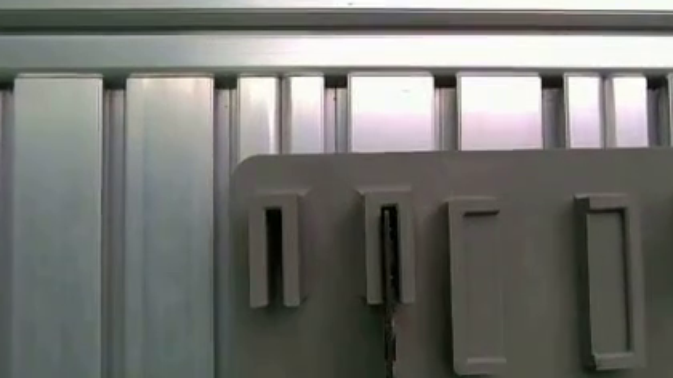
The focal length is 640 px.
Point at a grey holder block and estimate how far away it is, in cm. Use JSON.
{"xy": [609, 253], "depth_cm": 21.4}
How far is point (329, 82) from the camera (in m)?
0.229
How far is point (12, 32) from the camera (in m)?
0.223
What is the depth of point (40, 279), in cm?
22.0
